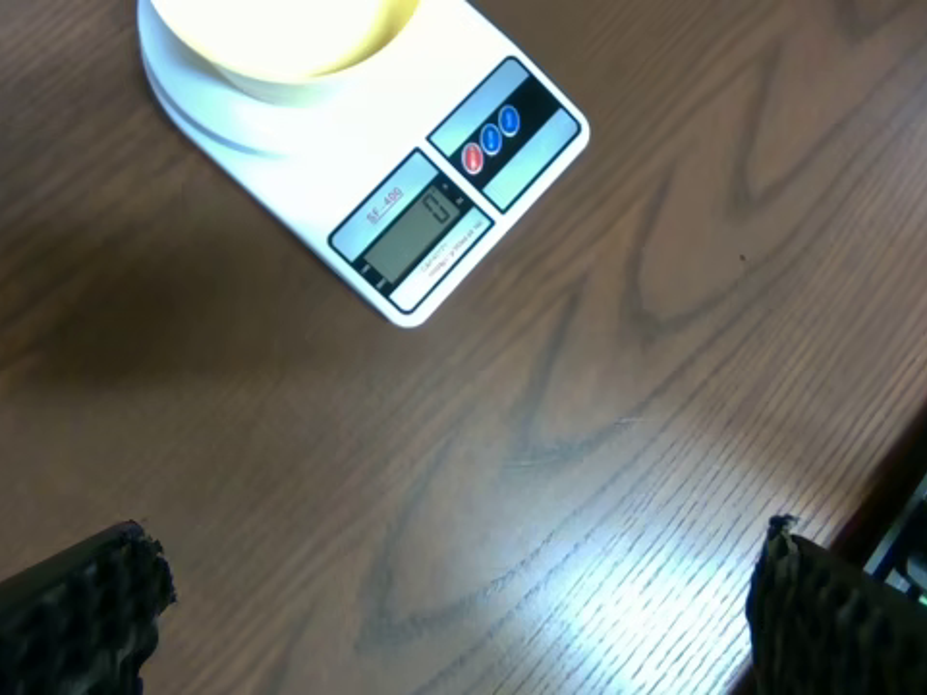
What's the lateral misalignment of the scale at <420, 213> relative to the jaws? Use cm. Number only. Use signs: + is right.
-2.2
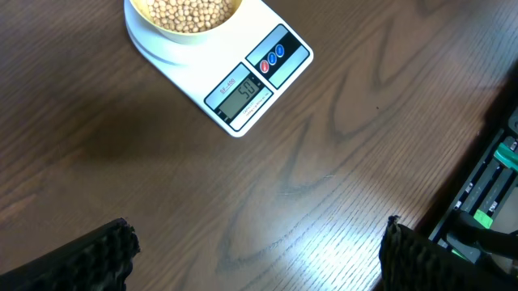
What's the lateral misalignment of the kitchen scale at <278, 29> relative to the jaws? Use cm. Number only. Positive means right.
2.2
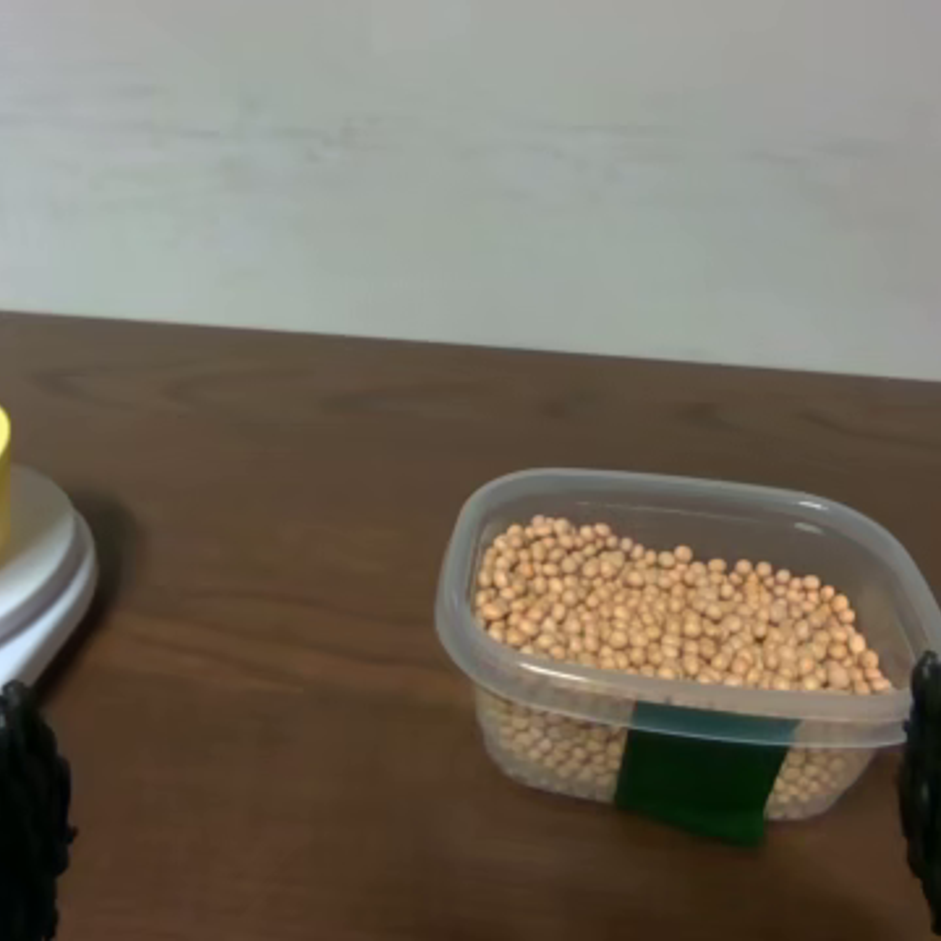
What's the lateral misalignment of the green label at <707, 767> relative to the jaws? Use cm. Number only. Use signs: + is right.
7.4
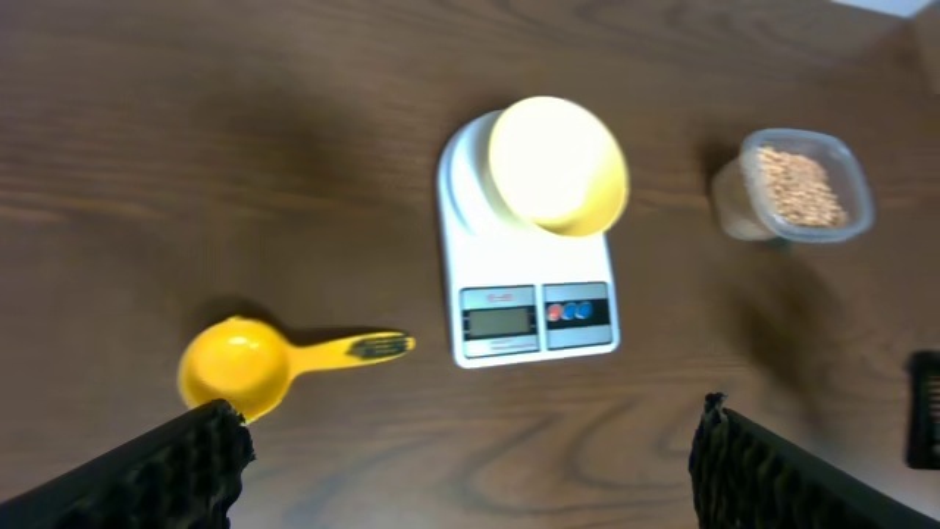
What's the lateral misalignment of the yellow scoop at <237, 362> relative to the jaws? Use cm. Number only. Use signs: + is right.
-15.6
